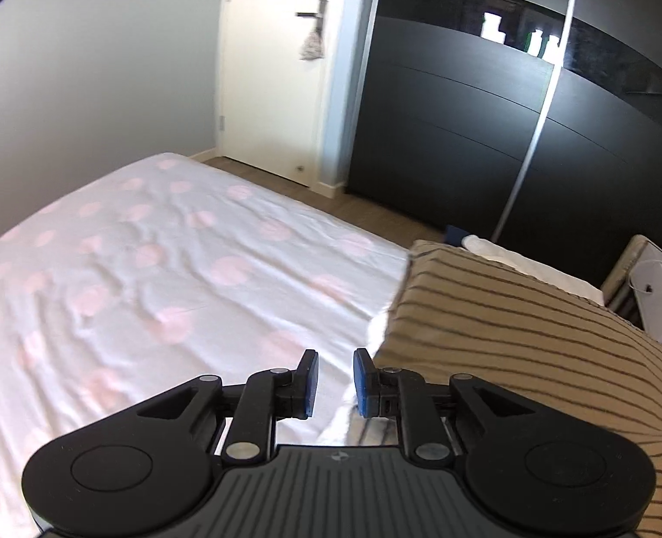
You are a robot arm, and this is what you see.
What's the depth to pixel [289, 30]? 130 cm.
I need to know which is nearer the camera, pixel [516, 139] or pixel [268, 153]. Pixel [516, 139].
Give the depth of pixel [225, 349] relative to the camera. 42 cm.
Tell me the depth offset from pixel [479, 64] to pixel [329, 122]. 48 cm.
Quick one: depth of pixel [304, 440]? 32 cm.
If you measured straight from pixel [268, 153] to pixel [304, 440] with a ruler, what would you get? 177 cm.
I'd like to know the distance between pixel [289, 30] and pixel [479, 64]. 94 cm.
